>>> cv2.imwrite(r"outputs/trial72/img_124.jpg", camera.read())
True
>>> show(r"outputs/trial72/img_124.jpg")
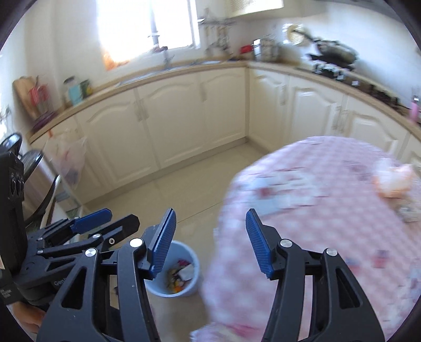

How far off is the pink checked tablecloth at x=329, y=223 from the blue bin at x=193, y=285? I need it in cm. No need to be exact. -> Approx. 53 cm.
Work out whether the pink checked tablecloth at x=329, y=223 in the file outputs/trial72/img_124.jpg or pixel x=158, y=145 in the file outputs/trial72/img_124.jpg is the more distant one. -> Pixel x=158, y=145 in the file outputs/trial72/img_124.jpg.
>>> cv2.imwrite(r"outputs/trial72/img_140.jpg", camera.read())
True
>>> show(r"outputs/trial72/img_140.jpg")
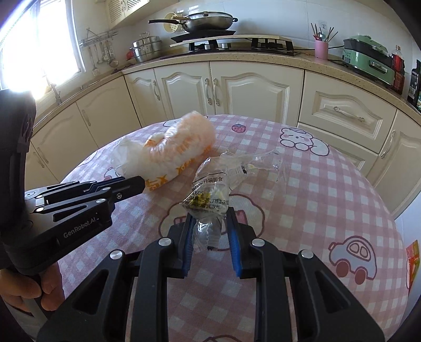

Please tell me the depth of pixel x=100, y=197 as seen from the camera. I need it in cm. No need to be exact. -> Approx. 10 cm.
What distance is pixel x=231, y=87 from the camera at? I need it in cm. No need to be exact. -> Approx. 64 cm.
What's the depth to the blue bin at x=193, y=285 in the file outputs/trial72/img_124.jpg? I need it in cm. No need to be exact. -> Approx. 49 cm.
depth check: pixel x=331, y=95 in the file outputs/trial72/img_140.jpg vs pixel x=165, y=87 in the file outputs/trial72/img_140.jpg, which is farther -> Pixel x=165, y=87 in the file outputs/trial72/img_140.jpg.
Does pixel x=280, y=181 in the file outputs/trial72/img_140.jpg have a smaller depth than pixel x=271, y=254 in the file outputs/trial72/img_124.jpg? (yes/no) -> No.
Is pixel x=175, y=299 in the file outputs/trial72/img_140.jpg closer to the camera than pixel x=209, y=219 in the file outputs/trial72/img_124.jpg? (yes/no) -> Yes.
